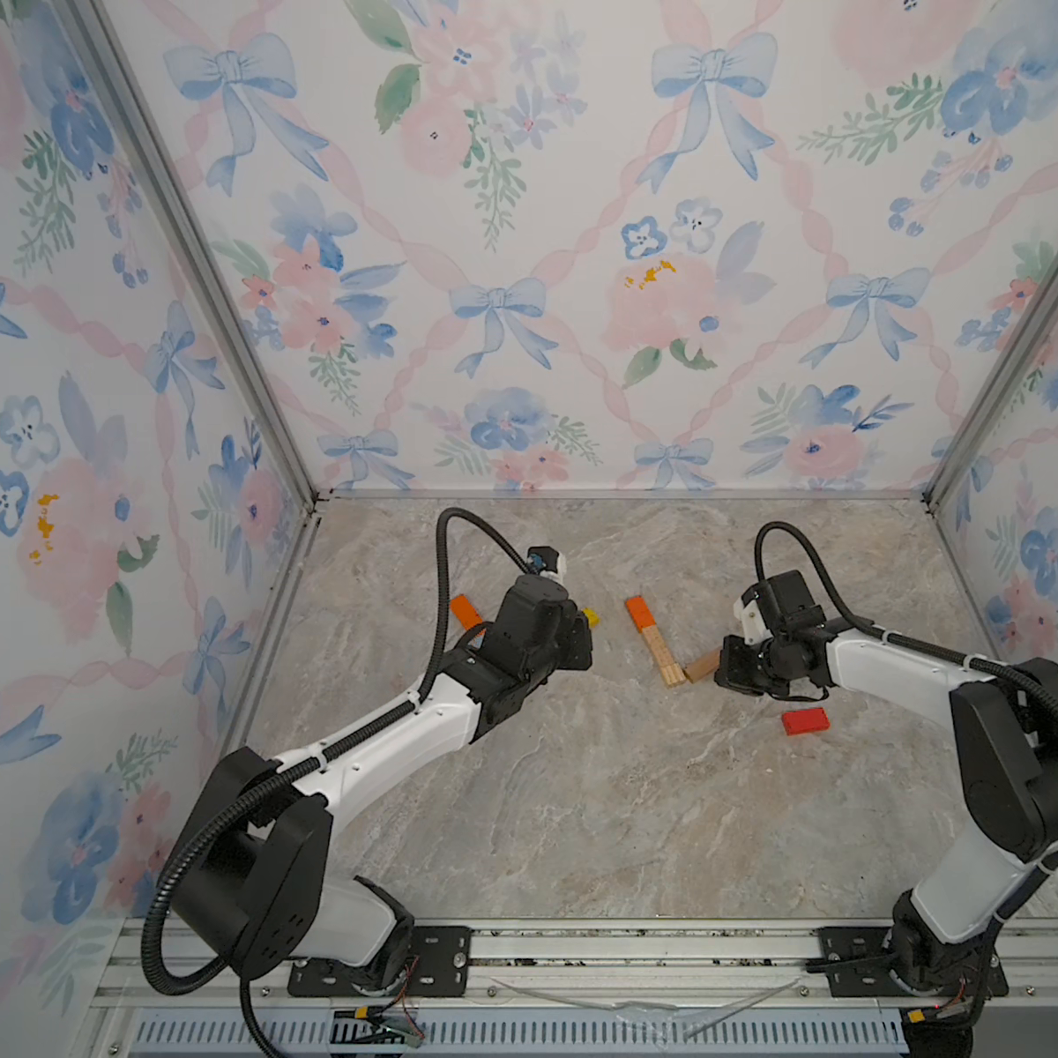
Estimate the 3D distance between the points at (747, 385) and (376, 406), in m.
0.627
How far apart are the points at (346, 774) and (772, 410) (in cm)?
92.9
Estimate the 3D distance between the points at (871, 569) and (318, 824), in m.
0.983
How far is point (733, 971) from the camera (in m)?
0.764
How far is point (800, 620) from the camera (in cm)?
77.5
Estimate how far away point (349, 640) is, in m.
1.036
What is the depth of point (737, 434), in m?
1.171
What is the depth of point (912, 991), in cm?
72.9
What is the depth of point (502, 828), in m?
0.854
